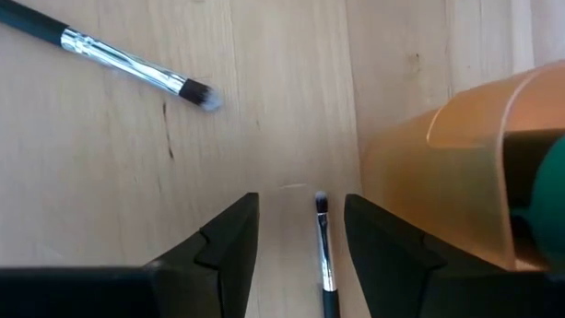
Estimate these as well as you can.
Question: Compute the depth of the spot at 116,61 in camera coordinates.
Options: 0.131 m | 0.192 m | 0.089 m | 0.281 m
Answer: 0.089 m

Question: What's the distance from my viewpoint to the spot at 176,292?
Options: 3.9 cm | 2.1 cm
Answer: 3.9 cm

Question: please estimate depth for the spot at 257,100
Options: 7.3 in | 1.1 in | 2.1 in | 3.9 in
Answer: 3.9 in

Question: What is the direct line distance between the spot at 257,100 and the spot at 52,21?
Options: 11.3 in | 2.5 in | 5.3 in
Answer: 2.5 in

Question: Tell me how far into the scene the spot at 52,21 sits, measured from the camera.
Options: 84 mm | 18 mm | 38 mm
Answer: 84 mm

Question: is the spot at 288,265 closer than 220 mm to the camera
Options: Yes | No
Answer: Yes

